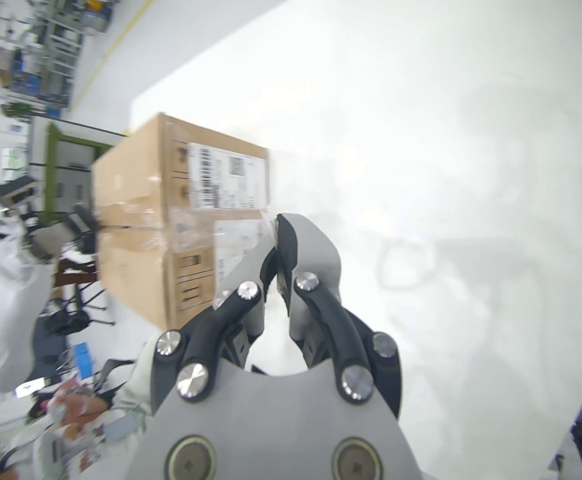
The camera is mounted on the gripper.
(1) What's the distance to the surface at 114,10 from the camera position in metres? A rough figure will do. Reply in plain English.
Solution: Maybe 2.84 meters.
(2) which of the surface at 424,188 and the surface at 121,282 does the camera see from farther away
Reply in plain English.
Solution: That's the surface at 121,282.
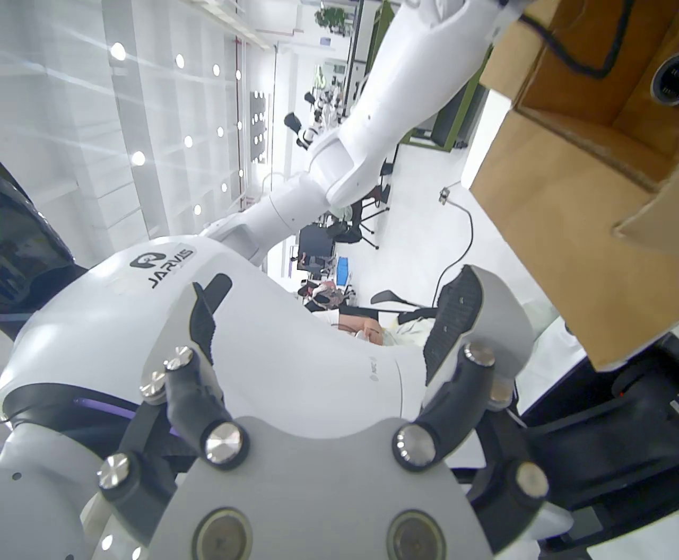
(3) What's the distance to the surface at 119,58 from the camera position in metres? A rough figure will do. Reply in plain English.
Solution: Maybe 3.38 meters.
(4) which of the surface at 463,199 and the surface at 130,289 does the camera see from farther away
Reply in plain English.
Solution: That's the surface at 463,199.
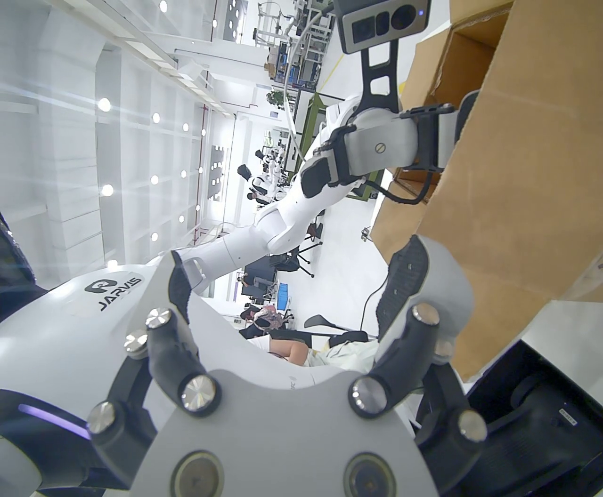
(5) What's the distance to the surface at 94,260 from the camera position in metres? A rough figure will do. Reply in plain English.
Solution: Maybe 4.25 meters.
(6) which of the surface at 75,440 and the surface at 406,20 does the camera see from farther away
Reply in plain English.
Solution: That's the surface at 75,440.
